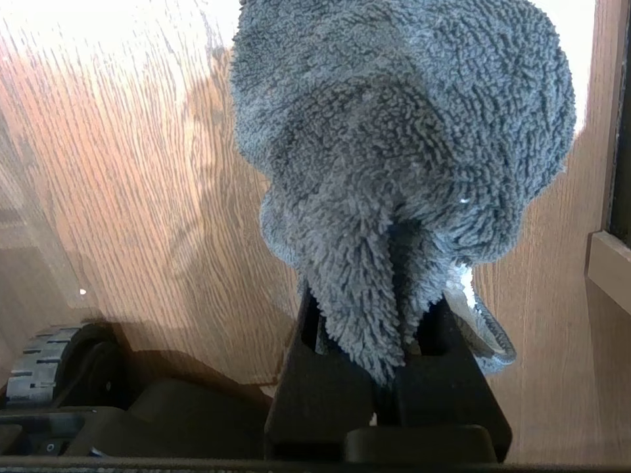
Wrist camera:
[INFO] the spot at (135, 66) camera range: 43.4 centimeters
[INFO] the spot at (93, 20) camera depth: 41.9 centimeters
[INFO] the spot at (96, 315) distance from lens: 54.8 centimeters
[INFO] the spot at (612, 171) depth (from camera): 46.5 centimeters
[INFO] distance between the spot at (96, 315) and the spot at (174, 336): 10.0 centimeters
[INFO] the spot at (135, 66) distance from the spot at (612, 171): 52.7 centimeters
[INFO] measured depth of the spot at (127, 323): 55.2 centimeters
